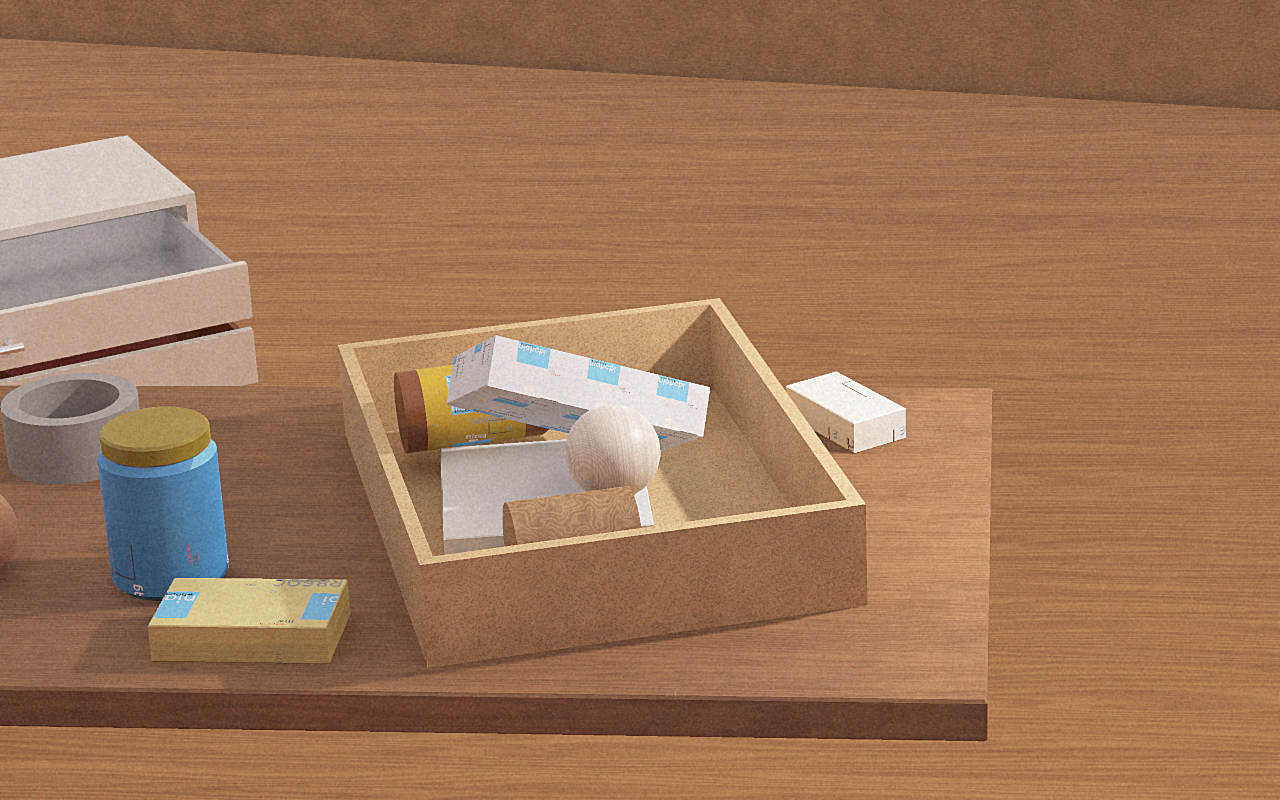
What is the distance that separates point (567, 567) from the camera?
2.040 metres

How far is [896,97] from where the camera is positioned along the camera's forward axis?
5.779m

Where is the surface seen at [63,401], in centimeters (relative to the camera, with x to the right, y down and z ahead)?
(-44.6, 0.1, 241.2)

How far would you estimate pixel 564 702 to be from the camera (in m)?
2.004

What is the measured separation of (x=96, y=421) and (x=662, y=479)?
16.80 inches

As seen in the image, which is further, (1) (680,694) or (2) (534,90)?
(2) (534,90)

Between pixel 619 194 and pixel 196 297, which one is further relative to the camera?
pixel 619 194

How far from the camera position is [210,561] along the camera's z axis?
2.153 meters

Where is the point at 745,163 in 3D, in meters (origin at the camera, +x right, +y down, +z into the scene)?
(0.185, -0.415, 5.467)

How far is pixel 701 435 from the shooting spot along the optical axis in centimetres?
222.0

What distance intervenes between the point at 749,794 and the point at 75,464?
1308 millimetres

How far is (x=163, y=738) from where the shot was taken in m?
3.639

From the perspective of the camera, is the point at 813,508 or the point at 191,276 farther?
the point at 191,276

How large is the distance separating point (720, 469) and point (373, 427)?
26.5 cm

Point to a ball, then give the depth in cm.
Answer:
(612,449), 214.3 cm

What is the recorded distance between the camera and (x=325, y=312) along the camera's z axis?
4.888m

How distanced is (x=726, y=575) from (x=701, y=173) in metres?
3.398

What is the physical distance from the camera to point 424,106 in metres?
5.855
